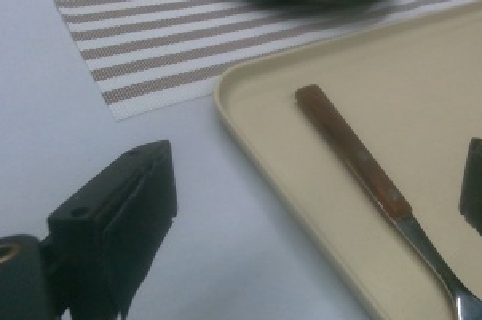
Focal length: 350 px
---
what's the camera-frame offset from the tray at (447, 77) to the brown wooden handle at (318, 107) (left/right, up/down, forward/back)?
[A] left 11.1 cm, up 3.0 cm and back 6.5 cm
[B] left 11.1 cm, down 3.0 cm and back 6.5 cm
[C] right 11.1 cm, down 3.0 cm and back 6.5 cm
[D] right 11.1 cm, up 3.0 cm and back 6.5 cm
[B] left 11.1 cm, down 3.0 cm and back 6.5 cm

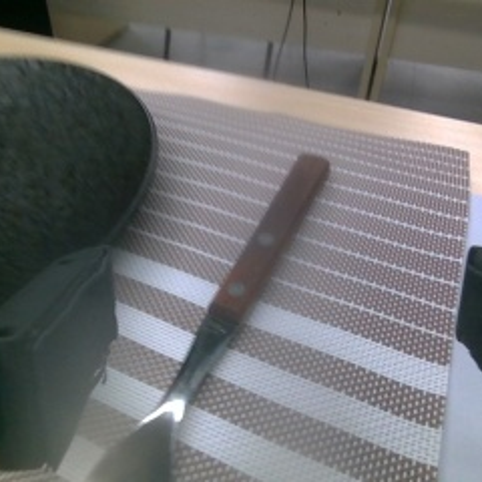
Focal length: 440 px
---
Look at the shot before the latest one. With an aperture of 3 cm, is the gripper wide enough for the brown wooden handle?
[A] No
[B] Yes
[B] Yes

